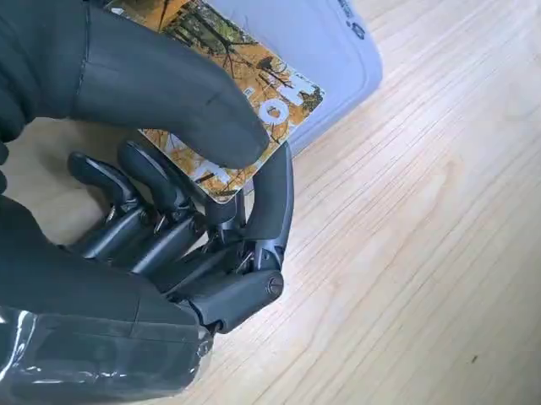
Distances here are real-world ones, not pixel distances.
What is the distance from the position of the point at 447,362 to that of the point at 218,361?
0.15 meters

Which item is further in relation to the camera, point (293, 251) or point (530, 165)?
point (530, 165)

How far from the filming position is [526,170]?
287 millimetres

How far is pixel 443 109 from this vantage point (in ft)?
0.79

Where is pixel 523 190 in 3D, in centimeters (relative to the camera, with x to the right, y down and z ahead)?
(19.3, -0.9, 28.4)

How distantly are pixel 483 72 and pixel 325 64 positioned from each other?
0.16m

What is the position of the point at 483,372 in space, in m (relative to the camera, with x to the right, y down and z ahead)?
(0.142, 0.114, 0.247)

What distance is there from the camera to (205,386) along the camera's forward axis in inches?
6.07

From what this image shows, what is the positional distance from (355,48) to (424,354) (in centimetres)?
17.9

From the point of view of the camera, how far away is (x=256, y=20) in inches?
6.44

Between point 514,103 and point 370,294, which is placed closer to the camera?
point 370,294

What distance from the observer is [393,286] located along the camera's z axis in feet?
0.69

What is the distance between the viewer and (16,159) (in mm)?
142

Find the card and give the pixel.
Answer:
[270, 94]

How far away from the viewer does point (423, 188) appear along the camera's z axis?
226 millimetres

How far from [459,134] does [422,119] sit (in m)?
0.04

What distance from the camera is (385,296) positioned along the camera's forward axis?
0.20 metres

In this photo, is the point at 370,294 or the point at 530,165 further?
the point at 530,165
